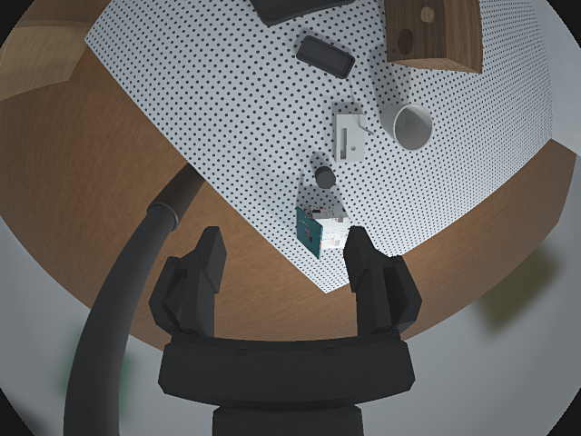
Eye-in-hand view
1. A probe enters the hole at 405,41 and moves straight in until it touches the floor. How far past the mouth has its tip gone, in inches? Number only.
0.8
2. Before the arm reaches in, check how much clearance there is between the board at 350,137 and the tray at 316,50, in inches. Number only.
2.6
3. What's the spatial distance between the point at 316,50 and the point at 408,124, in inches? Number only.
9.0
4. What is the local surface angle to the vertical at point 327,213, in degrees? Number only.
1
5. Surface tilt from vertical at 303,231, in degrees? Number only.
29
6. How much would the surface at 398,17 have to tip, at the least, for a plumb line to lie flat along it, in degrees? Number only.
0
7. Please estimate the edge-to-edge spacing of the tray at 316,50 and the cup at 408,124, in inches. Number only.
3.8
